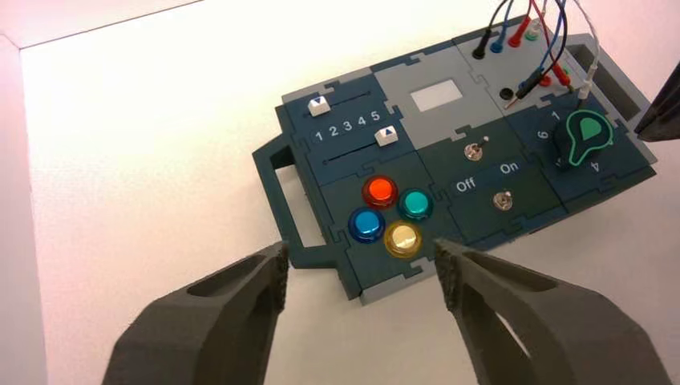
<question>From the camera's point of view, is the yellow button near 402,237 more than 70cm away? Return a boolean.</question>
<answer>False</answer>
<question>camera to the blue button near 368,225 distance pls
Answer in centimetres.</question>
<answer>30.2</answer>
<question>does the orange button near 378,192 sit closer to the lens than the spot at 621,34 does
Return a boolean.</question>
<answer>True</answer>
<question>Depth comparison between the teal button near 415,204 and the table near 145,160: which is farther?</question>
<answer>table</answer>
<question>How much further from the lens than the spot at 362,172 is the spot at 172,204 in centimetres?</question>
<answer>8.2</answer>
